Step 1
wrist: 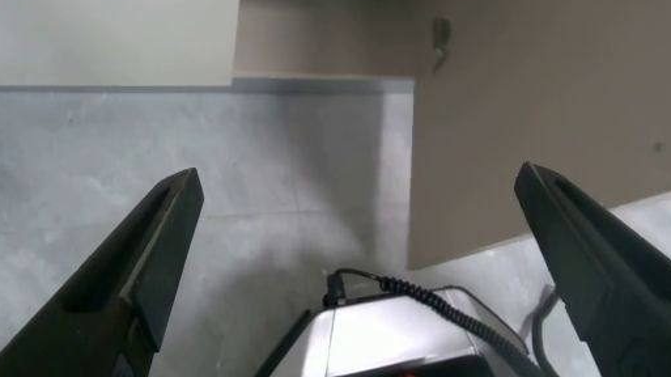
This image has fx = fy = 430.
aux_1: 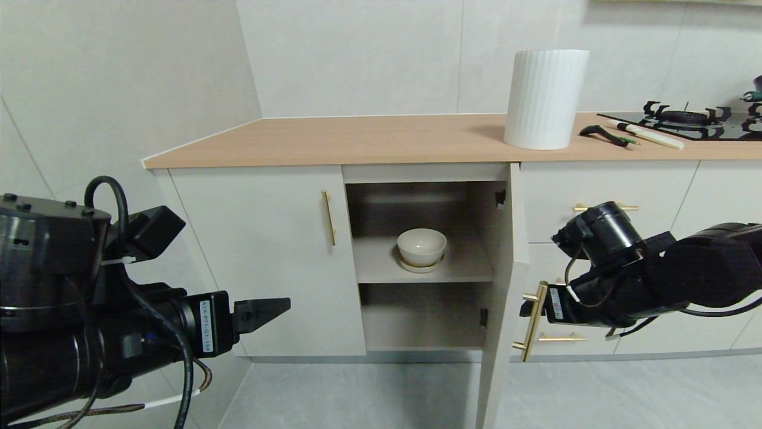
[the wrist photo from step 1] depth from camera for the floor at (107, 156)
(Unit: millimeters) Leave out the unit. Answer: 812
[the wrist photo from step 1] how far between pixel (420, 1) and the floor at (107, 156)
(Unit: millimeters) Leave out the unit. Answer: 702
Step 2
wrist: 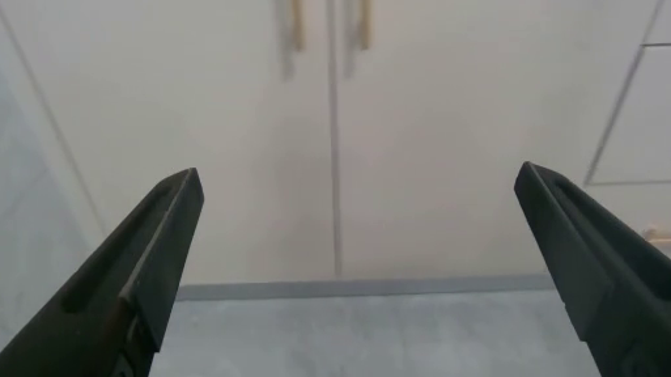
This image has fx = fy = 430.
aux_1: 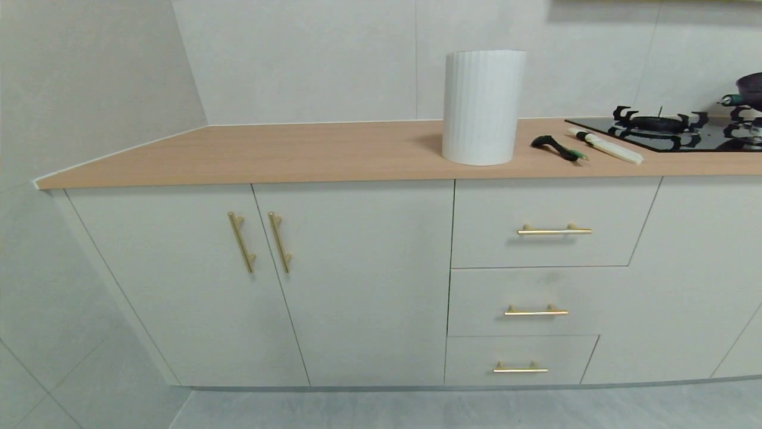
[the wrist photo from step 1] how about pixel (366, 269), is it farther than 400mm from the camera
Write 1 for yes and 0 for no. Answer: 1
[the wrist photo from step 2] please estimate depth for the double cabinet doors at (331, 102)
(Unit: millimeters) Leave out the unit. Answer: 609
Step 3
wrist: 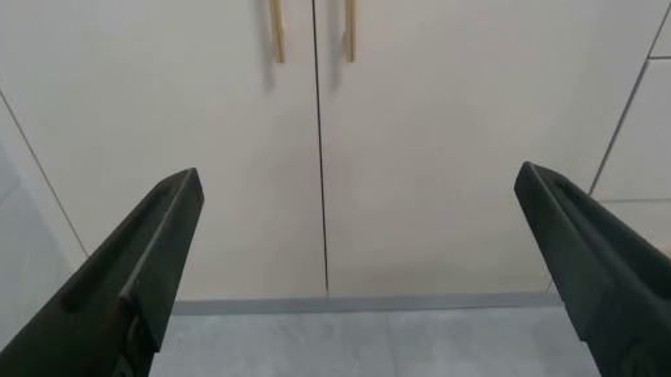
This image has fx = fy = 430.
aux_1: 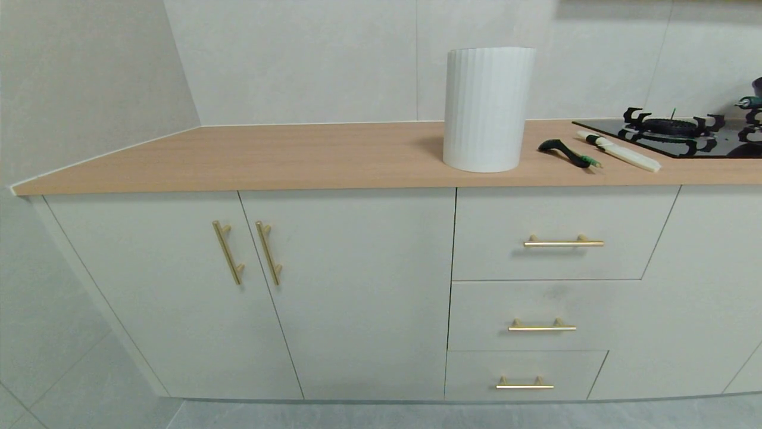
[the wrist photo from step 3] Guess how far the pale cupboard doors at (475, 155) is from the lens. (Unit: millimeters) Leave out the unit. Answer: 615
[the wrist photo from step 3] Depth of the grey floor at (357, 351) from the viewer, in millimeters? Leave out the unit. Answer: 812
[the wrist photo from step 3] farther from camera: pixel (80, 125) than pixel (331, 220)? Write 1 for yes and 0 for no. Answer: 0
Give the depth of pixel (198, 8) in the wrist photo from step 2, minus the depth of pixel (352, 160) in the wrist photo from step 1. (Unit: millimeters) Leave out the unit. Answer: -423
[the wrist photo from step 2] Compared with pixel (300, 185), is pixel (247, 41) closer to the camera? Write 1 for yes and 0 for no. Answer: 1
